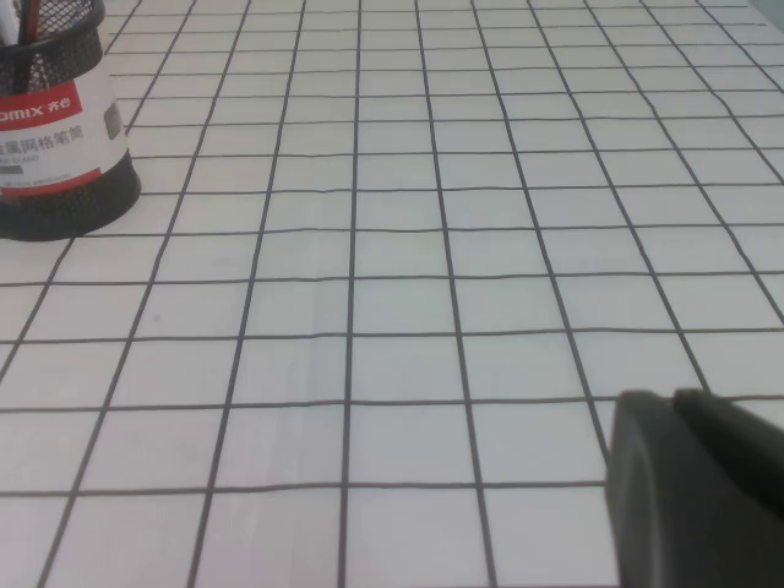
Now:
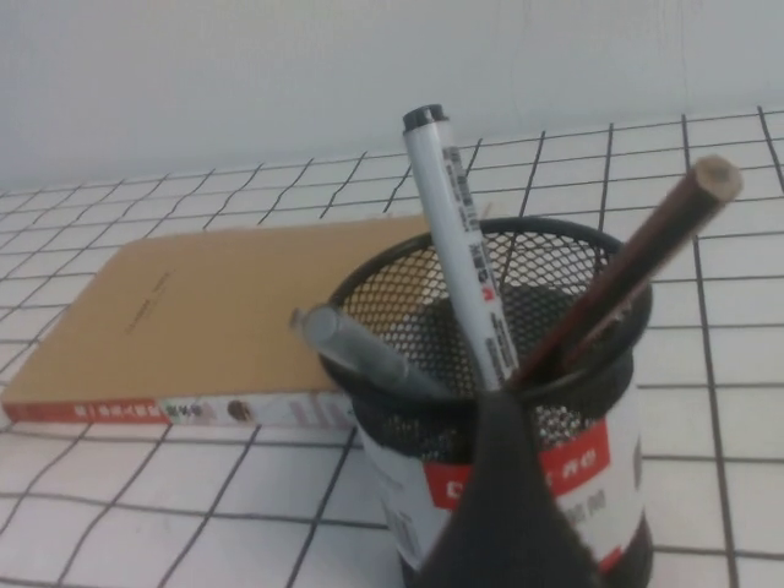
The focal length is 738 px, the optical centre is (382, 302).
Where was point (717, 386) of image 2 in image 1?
[209, 124]
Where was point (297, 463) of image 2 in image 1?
out of view
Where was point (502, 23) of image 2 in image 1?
out of view
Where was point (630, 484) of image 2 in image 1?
[104, 131]
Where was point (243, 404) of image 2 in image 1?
out of view
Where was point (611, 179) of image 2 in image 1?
[192, 8]
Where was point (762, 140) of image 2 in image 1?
out of view
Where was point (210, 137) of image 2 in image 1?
out of view
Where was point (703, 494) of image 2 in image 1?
[179, 171]
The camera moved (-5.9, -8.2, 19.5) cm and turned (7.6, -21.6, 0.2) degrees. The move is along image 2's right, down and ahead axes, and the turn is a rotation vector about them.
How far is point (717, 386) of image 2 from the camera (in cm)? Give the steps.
Match in image 1: (209, 124)
Lens distortion: small
Without the rotation = (209, 124) rotated by (-7.6, 21.6, -0.2) degrees = (492, 228)
Shift in x = 492 - 717 = -225 px
Pixels from centre = 492 - 382 = 110 px
Depth = (focal length * move right - pixels from centre * move ahead) / shift = (738 * (-5.9) - 110 * 19.5) / (-225) = (-4354.2 - 2145) / (-225) = -6499.2 / (-225) = 28.9 cm
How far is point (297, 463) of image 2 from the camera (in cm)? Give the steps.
Match in image 1: out of view, so can't triangulate
Depth by eye: about 31.5 cm
